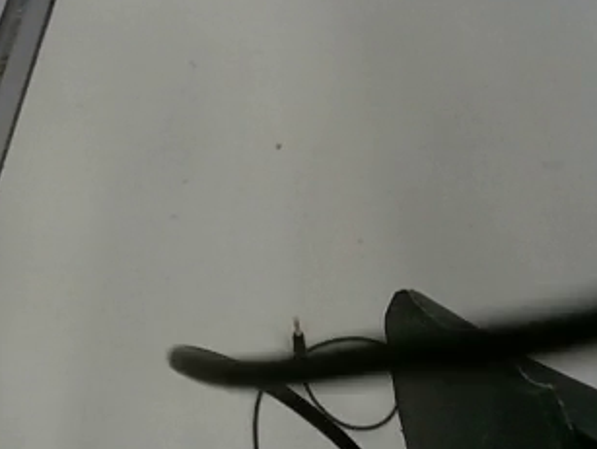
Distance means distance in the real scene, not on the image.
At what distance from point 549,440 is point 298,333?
15.90 inches

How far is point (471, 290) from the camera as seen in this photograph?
1.717 feet

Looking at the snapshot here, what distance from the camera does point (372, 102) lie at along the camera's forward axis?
2.079ft

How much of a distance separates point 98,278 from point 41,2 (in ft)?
1.10

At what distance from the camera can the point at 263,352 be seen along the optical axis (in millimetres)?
477

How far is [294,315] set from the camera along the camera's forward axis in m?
0.49

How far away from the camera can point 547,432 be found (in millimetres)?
87

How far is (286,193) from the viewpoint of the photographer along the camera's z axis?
22.15 inches

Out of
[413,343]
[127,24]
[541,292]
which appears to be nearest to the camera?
[413,343]

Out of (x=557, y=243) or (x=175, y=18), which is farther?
(x=175, y=18)

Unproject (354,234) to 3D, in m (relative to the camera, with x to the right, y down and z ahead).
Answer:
(0.038, 0.007, 0.544)

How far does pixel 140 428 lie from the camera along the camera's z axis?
436mm

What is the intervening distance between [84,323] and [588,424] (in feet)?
1.39

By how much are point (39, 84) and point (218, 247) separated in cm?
22.6

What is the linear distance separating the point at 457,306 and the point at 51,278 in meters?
0.27

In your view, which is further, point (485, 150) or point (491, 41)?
point (491, 41)

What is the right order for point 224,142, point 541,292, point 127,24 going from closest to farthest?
point 541,292
point 224,142
point 127,24

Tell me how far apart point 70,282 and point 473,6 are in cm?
46.1

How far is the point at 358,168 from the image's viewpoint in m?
0.58

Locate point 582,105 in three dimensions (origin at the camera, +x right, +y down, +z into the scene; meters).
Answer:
(0.231, -0.097, 0.654)

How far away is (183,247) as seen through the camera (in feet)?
1.71

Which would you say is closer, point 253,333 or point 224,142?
point 253,333

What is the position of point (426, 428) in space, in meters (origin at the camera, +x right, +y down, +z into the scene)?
(0.021, 0.033, 0.128)
